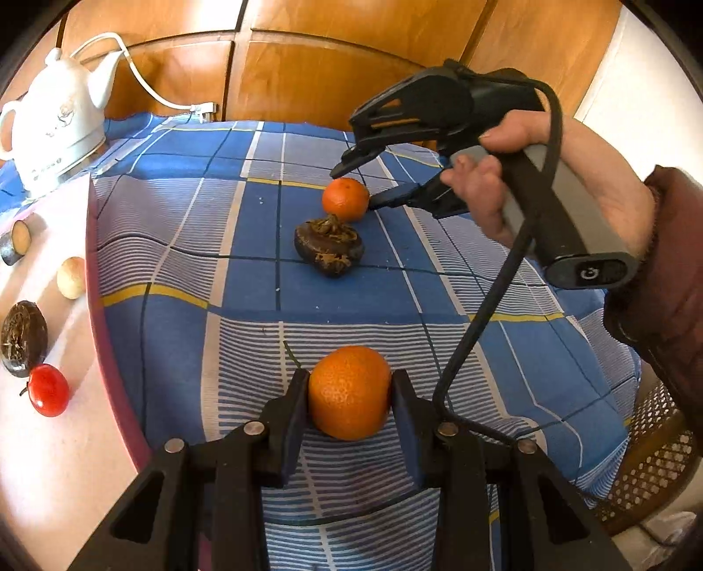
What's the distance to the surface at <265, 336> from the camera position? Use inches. The range from the camera to the surface at <265, 336> is 5.5 in.
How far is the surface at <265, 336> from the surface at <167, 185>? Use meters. Measured point to point, the surface at <265, 336> and the surface at <167, 185> are 0.184 m apart.
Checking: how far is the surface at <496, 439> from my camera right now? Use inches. In camera coordinates, the surface at <496, 439> has a depth of 4.3 in.
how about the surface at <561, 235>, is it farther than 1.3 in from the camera Yes
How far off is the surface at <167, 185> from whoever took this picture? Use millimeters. Seen from the camera, the surface at <167, 185> lies at a depth of 189 mm.
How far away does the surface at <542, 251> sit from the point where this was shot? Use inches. Relative to the camera, the surface at <542, 251> sits at a depth of 3.2 in.
